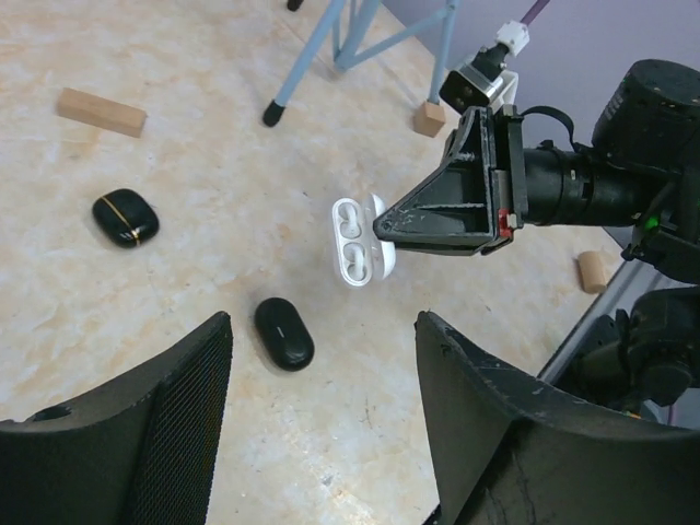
Let me know the length of the black oval case near column 280, row 325. Answer in centimeters. Leave out the unit.

6.5

Is the black oval case near column 280, row 325's width bigger than 2 centimetres?

Yes.

